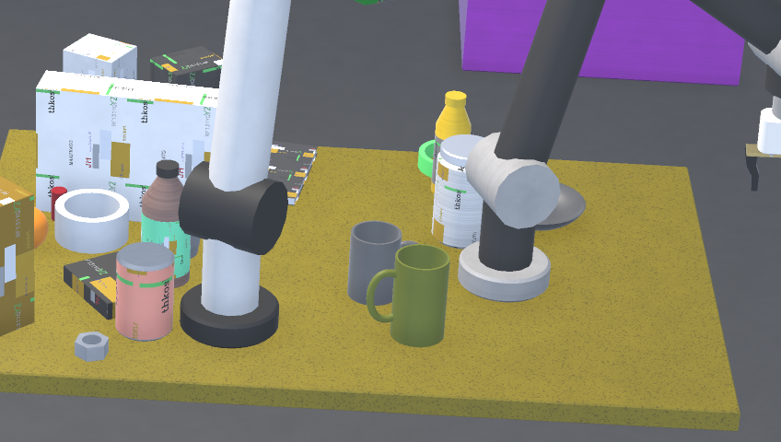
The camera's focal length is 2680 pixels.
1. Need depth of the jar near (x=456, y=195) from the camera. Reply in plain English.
Along the camera's viewing axis, the jar near (x=456, y=195) is 3.69m out.
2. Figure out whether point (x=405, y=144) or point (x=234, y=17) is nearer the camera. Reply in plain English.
The nearer to the camera, of point (x=234, y=17) and point (x=405, y=144), is point (x=234, y=17).
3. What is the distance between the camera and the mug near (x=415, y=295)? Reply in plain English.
The mug near (x=415, y=295) sits 3.45m from the camera.
